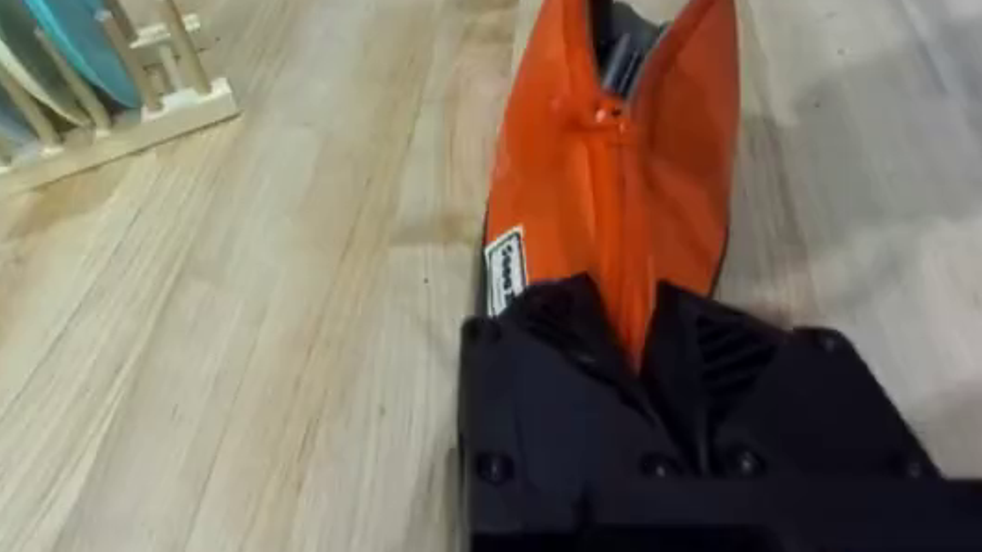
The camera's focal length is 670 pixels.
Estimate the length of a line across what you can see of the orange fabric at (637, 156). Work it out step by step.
Real size ~ 7.7 cm
Edge pixels: (502, 129), (731, 175)
Size in the image = sqrt((731 - 502)**2 + (175 - 129)**2) = 234 px
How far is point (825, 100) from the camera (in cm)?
34.9
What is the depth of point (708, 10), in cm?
22.6
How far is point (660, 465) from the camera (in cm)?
12.8
